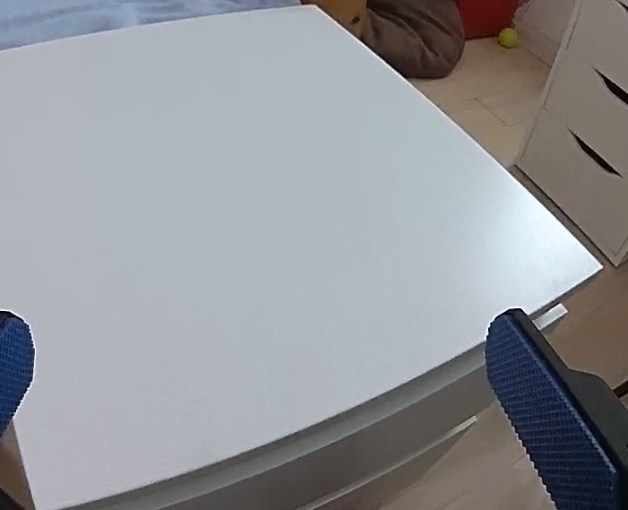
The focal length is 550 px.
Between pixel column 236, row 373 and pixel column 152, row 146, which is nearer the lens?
Pixel column 236, row 373

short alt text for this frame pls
Gripper over a bare white surface in a room

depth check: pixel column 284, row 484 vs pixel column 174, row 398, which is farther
Pixel column 284, row 484

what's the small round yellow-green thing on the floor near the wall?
It looks like a tennis ball.

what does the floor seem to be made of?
It looks like light wood or wood-effect laminate.

